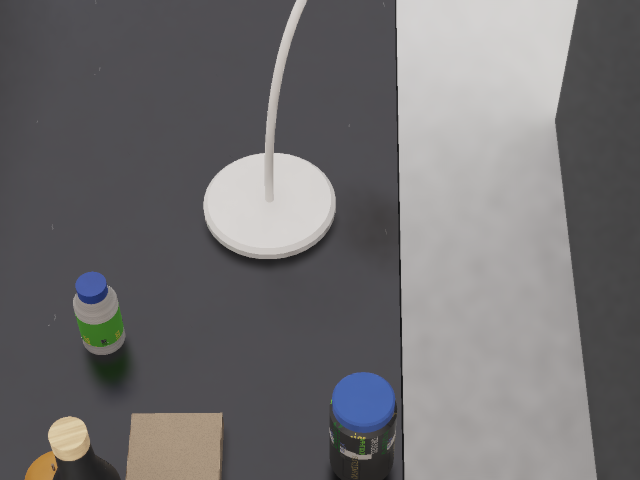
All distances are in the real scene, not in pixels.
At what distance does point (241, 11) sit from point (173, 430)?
0.618 m

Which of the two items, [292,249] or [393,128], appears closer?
[292,249]

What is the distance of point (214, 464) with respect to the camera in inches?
48.63

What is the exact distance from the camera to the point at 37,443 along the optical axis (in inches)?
50.31

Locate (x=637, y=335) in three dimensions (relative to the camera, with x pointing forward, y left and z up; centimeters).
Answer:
(184.4, -44.6, -13.4)

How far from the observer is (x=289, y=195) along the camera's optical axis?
1.445 metres

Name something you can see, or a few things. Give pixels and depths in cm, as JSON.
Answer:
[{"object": "jar", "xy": [362, 427], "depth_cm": 115.8}]

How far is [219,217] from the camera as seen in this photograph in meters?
1.427

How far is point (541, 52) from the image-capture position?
8.968 feet

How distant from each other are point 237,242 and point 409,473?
0.853 metres

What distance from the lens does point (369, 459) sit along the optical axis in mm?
1199

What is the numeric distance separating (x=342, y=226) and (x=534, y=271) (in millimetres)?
1014

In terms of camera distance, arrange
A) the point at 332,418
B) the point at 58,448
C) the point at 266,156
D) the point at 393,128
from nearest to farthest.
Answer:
the point at 58,448 → the point at 332,418 → the point at 266,156 → the point at 393,128

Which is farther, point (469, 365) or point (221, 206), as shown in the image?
point (469, 365)

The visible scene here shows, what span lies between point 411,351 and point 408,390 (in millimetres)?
79

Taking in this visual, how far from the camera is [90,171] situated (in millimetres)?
1493

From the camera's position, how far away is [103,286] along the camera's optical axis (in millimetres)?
1278

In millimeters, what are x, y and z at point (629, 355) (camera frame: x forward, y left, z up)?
(1894, -447, -167)
